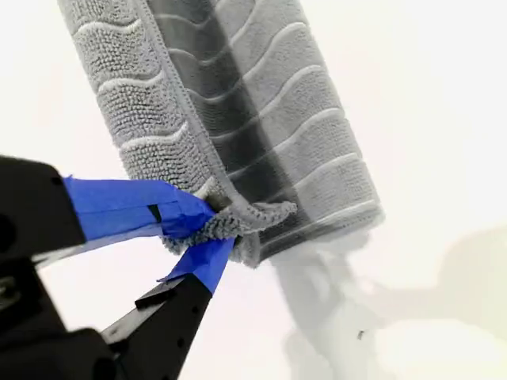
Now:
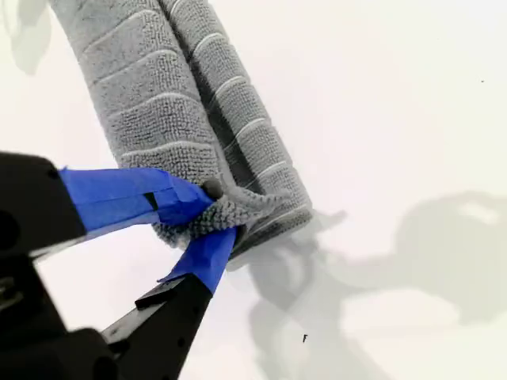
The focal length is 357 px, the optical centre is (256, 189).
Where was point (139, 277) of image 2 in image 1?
hidden
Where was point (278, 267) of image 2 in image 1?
[337, 265]
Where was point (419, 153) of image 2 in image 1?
out of view
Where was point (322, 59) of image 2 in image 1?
[402, 47]
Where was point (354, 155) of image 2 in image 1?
[433, 149]
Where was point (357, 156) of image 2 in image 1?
[437, 150]
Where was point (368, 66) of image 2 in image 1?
[456, 55]
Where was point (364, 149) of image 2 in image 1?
[446, 143]
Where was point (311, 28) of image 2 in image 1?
[393, 15]
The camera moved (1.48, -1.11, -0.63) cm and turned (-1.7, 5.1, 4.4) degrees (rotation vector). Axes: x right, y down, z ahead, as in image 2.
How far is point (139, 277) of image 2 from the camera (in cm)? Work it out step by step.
In image 1: hidden, so can't triangulate
Estimated depth ≈ 22.2 cm
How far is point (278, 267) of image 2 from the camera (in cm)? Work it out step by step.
In image 1: (337, 265)
Lens distortion: small
With the camera's turn undone = (337, 265) rotated by (1.7, -5.1, -4.4) degrees = (309, 248)
Parallax in x = 309 - 278 = 31 px
Pixels from centre = 309 - 256 = 53 px
Depth = (focal length · move right - pixels from centre · move ahead) / parallax = (357 · 1.48 - 53 · (-0.63)) / 31 = (528.36 - (-33.39)) / 31 = 561.75 / 31 = 18.1 cm
